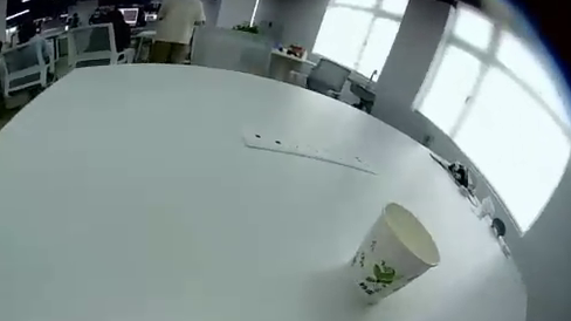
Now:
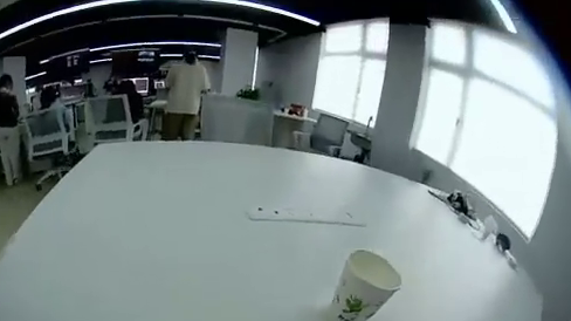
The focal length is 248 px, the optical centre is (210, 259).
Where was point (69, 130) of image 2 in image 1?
[49, 62]
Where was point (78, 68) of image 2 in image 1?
[63, 2]
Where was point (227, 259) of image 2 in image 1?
[218, 193]
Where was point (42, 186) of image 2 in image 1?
hidden
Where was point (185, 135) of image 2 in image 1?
[174, 62]
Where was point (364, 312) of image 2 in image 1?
[393, 284]
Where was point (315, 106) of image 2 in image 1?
[316, 50]
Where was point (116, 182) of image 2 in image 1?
[87, 103]
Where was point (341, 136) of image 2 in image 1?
[340, 83]
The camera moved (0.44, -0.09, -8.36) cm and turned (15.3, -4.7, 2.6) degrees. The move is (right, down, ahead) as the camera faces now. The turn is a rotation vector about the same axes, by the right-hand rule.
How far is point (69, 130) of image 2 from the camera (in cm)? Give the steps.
In image 1: (49, 62)
Lens distortion: too large to triangulate
Depth ≈ 208.6 cm
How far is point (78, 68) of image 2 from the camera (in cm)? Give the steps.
In image 1: (63, 2)
Lens distortion: too large to triangulate
Depth ≈ 209.4 cm
